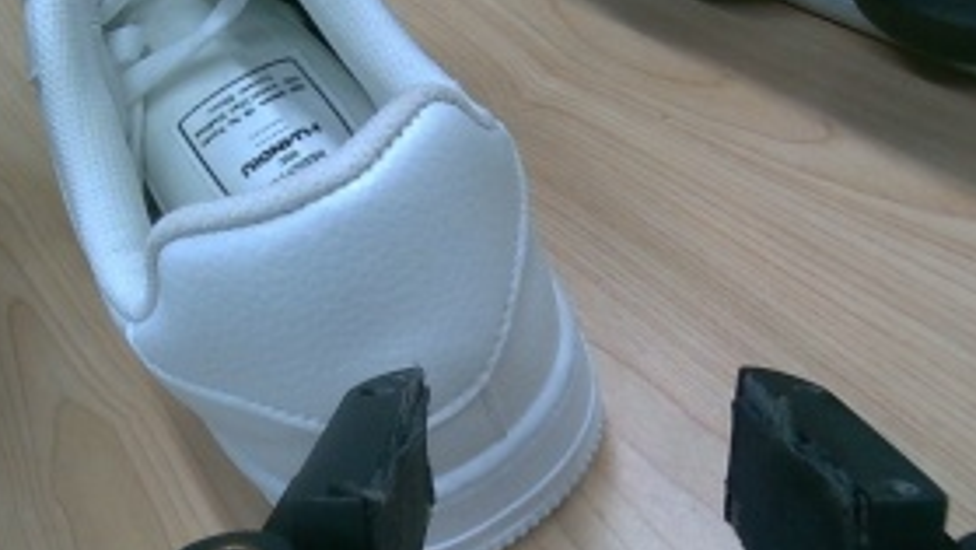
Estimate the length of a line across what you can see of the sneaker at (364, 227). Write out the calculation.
Physical size ≈ 7.3 cm
Opposite edges: (113, 316), (522, 172)
Size in pixels = √((522 - 113)² + (316 - 172)²) = 434 px
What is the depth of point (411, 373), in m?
0.114
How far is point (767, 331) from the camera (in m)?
0.190
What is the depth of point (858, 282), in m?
0.192
